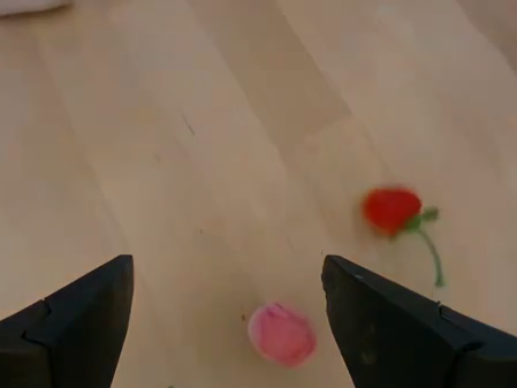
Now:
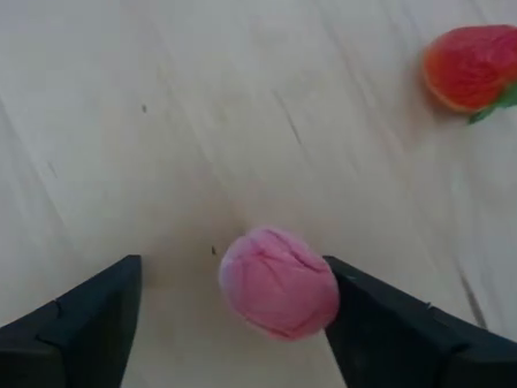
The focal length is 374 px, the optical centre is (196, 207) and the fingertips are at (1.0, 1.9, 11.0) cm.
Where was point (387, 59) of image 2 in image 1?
[342, 206]
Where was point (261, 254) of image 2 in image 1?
[271, 315]
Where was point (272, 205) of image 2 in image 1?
[276, 286]
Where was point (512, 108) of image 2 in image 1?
[413, 231]
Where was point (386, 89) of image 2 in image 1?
[343, 221]
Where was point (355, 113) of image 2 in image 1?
[325, 235]
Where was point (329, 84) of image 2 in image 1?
[309, 219]
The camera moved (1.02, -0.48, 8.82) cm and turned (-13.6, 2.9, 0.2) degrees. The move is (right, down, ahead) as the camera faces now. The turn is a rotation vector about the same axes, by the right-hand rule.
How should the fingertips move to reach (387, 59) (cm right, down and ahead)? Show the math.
In image 1: (342, 206)
Lens distortion: small
With the camera's turn undone = (342, 206) rotated by (13.6, -2.9, -0.2) degrees = (324, 116)
Shift in x = 324 - 387 = -63 px
Pixels from centre = 324 - 196 = 128 px
Depth = (focal length * move right - pixels from centre * move ahead) / shift = (374 * 1.02 - 128 * 8.82) / (-63) = (381.48 - 1128.96) / (-63) = -747.48 / (-63) = 11.9 cm
Right of the camera = (x - centre x) * depth / focal length = (387 - 196) * 11.9 / 374 = 6.1 cm
Down from the camera = (y - centre y) * depth / focal length = (59 - 207) * 11.9 / 374 = -4.7 cm
From the fingertips = (right, down, depth) - fingertips = (6.1, -4.7, 11.9) - (1.0, 1.9, 11.0) = (5.1, -6.6, 0.9) cm
Is that point where the fingertips would close? no
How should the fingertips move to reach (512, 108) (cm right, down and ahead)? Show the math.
In image 1: (413, 231)
Lens distortion: small
With the camera's turn undone = (413, 231) rotated by (13.6, -2.9, -0.2) degrees = (391, 141)
Shift in x = 391 - 512 = -121 px
Pixels from centre = 391 - 196 = 195 px
Depth = (focal length * move right - pixels from centre * move ahead) / shift = (374 * 1.02 - 195 * 8.82) / (-121) = (381.48 - 1719.9) / (-121) = -1338.42 / (-121) = 11.1 cm
Right of the camera = (x - centre x) * depth / focal length = (512 - 196) * 11.1 / 374 = 9.4 cm
Down from the camera = (y - centre y) * depth / focal length = (108 - 207) * 11.1 / 374 = -2.9 cm
From the fingertips = (right, down, depth) - fingertips = (9.4, -2.9, 11.1) - (1.0, 1.9, 11.0) = (8.4, -4.8, 0.1) cm
Is that point where the fingertips would close? no
